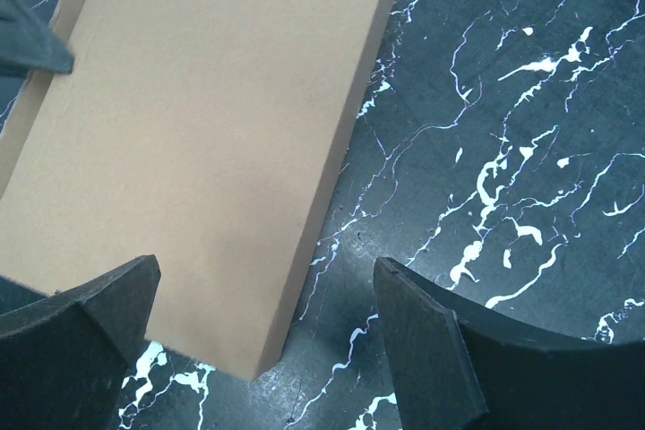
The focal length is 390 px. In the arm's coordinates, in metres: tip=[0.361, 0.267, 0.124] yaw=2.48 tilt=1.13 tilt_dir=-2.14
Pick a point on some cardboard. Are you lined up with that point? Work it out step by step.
Cardboard: pixel (169, 160)
Spot straight below the gripper: (283, 275)
Offset right in the image ≈ -0.061 m
Offset up in the image ≈ 0.063 m
Image right, in the arm's axes = (cos(yaw), sin(yaw)) = (cos(2.48), sin(2.48)) = (-0.789, 0.614)
Image up, in the arm's axes = (-sin(yaw), cos(yaw)) = (-0.614, -0.789)
Move = offset right · image right + offset up · image up = -0.061 · (-0.789, 0.614) + 0.063 · (-0.614, -0.789) = (0.009, -0.087) m
Target = tip + move = (0.361, 0.267) + (0.009, -0.087) = (0.370, 0.180) m
Length of the move = √(0.009² + (-0.087)²) = 0.087 m
Lined up (within 0.02 m)? 0.087 ≥ 0.02, so no
